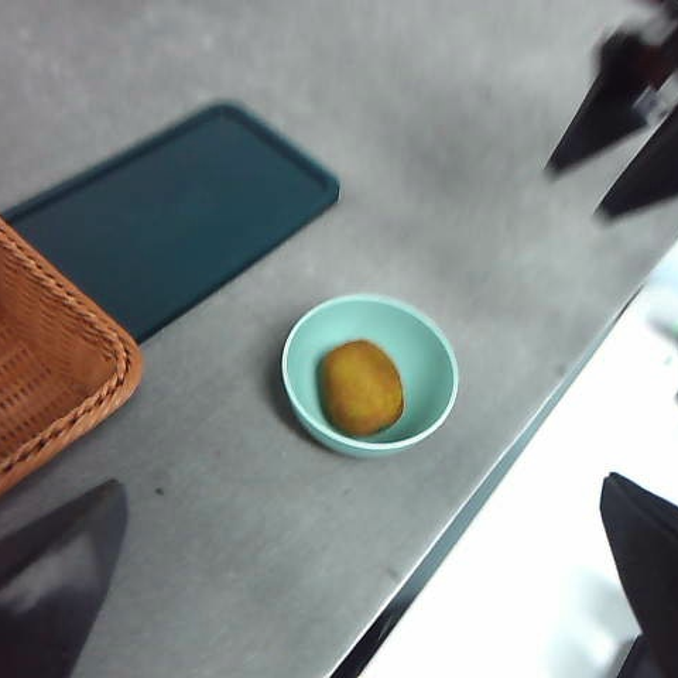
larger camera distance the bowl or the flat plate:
the flat plate
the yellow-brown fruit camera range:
44.2 centimetres
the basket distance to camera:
42.3 centimetres
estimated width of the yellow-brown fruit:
5.8 centimetres
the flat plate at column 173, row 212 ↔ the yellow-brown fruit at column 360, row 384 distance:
23.6 centimetres
